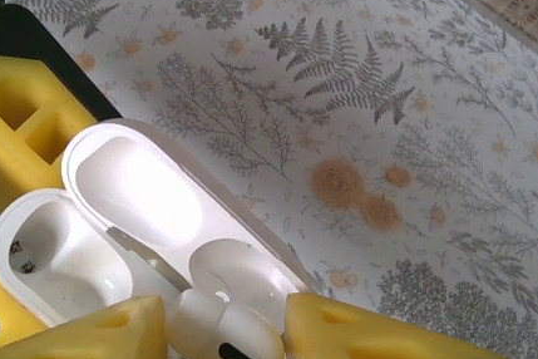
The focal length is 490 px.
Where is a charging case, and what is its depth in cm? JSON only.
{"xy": [131, 181], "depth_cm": 9.2}
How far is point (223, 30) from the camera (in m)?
0.46
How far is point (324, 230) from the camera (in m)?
0.39
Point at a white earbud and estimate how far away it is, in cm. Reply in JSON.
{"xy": [233, 348], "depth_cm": 8.6}
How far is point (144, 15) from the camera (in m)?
0.46
